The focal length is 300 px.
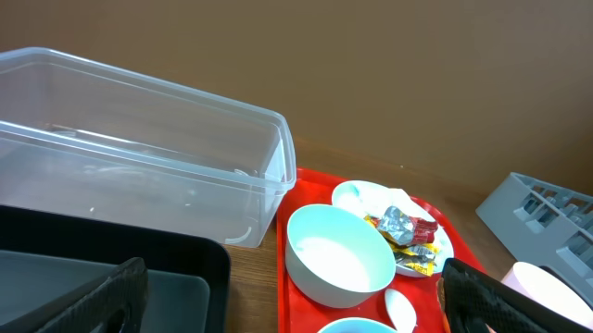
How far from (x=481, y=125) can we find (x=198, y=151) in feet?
1.934

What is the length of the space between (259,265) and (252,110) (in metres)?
0.208

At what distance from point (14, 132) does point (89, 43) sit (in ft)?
1.256

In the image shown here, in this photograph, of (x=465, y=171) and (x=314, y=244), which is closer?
(x=314, y=244)

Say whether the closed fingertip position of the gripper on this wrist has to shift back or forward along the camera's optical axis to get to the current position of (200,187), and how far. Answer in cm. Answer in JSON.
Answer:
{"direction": "forward", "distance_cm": 17.4}

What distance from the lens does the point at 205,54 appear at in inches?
21.28

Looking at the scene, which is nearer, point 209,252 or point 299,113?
point 209,252

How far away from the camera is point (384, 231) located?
0.371 metres

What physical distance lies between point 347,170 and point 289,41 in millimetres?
260

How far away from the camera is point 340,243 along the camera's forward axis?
36.0cm

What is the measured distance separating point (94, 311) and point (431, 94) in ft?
2.139

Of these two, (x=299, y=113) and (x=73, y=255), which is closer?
(x=73, y=255)

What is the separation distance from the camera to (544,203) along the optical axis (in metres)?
0.485

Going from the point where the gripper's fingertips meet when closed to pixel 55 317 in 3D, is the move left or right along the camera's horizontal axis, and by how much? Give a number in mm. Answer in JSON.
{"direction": "left", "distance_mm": 48}

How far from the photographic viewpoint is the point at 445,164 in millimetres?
695

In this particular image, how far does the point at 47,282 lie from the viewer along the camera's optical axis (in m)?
0.229

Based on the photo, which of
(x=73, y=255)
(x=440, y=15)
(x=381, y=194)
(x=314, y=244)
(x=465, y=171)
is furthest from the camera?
(x=465, y=171)

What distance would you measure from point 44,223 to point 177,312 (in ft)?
0.416

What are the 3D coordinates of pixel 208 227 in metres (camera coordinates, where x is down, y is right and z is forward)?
(0.060, -0.089, 0.305)

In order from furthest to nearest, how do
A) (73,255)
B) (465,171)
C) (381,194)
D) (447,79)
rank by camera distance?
(465,171)
(447,79)
(381,194)
(73,255)

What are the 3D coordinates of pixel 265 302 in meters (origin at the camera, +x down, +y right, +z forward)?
(0.126, -0.029, 0.280)

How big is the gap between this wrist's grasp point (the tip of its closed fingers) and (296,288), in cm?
22.3

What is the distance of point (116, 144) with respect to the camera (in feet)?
1.328

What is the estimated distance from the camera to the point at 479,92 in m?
0.611

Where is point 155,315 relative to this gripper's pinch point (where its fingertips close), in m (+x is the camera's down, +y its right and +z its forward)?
(0.083, -0.111, 0.140)

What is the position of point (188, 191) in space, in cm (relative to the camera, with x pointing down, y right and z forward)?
(2.1, -9.8, 27.1)

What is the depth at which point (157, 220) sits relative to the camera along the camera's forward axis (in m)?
0.294
